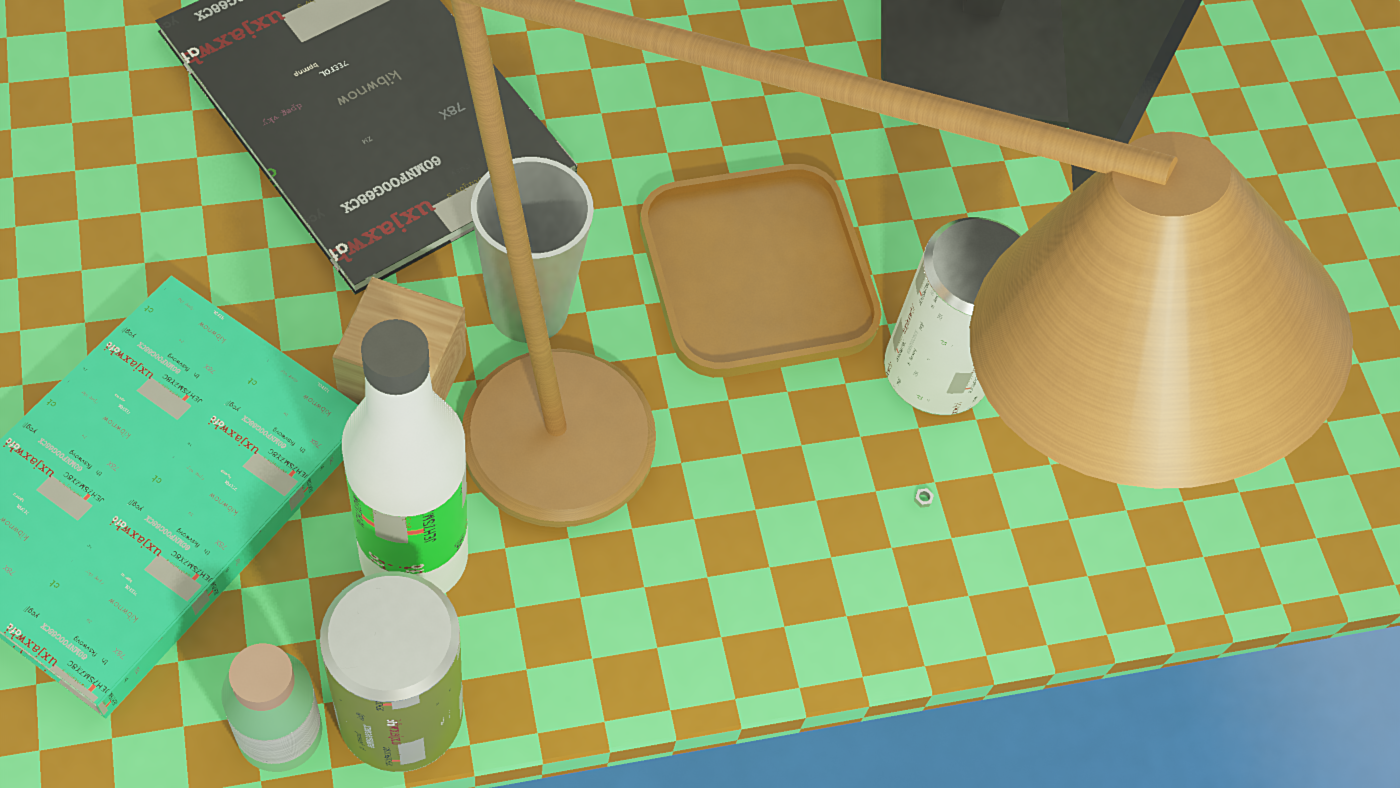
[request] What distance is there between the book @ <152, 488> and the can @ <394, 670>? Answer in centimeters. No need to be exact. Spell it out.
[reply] twenty-two centimetres
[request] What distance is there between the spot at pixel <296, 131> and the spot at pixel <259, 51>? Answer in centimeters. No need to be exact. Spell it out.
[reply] seven centimetres
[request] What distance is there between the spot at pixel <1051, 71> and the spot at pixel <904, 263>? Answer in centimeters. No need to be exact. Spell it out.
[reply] nineteen centimetres
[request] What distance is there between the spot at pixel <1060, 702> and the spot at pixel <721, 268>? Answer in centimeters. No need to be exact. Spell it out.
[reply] seventy-five centimetres
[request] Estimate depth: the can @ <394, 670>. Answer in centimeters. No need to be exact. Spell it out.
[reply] eighty-five centimetres
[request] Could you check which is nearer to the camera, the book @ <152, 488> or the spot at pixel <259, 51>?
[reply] the book @ <152, 488>
